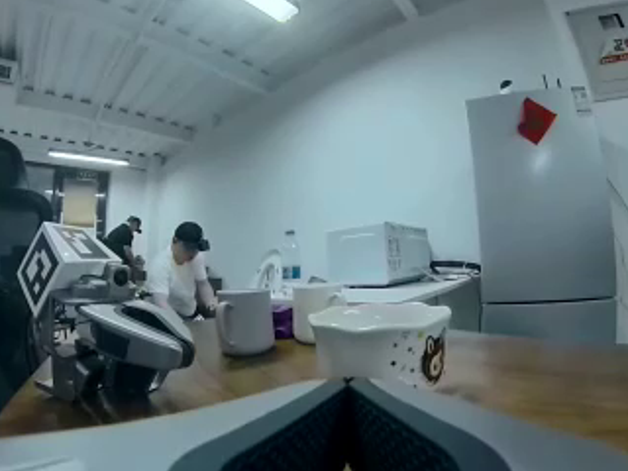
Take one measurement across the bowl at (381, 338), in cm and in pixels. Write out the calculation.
Actual span ≈ 8.0 cm
Opposite edges: (316, 344), (444, 344)
Apparent span = 444 - 316 = 128 px
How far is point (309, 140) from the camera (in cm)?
243.1
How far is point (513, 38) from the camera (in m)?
1.500
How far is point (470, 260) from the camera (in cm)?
162.5
